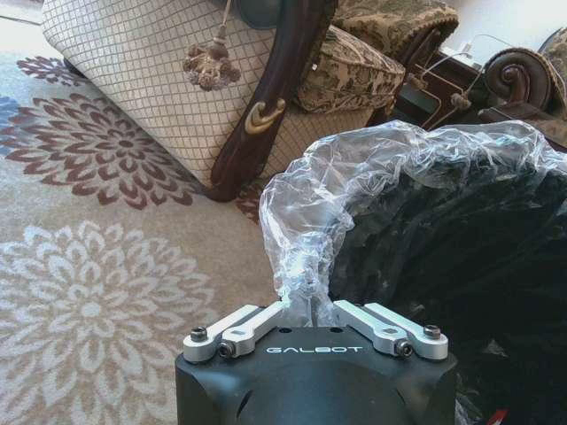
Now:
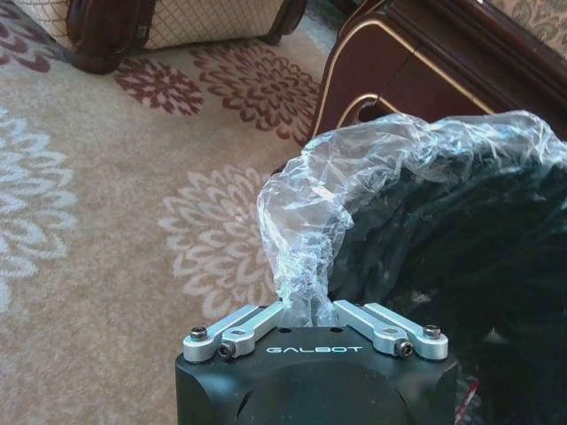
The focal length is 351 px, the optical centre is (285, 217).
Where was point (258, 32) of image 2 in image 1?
hidden
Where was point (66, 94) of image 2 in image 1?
[204, 222]
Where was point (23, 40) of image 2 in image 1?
[174, 180]
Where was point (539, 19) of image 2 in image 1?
out of view
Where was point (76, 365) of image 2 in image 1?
out of view
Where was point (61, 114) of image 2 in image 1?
[202, 240]
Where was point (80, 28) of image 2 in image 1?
[220, 173]
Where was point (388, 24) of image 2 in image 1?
hidden
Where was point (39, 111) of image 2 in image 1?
[187, 238]
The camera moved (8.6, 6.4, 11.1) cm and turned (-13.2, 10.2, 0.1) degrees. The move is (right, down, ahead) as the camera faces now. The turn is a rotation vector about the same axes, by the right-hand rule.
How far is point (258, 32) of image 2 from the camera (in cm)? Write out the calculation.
In image 1: hidden, so can't triangulate
Estimated depth ≈ 122.0 cm
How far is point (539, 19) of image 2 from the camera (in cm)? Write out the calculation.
In image 1: out of view, so can't triangulate
Estimated depth ≈ 177.7 cm
